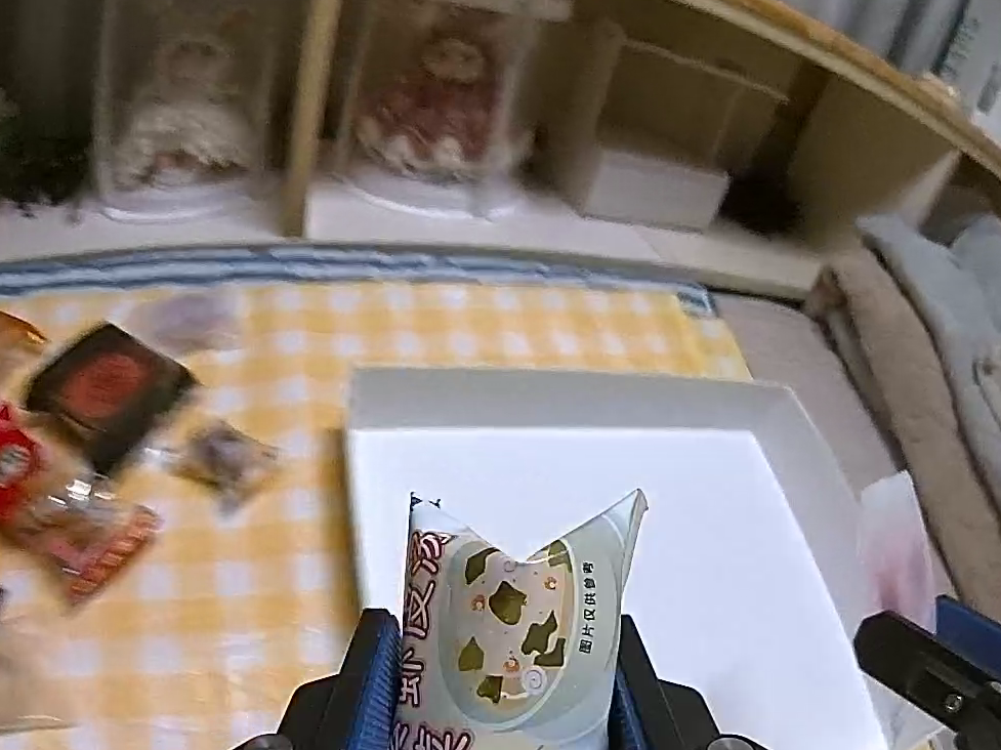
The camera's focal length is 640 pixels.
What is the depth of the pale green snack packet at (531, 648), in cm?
10.1
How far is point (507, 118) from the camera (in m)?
0.478
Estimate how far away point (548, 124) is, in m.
0.619
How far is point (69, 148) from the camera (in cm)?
48.4
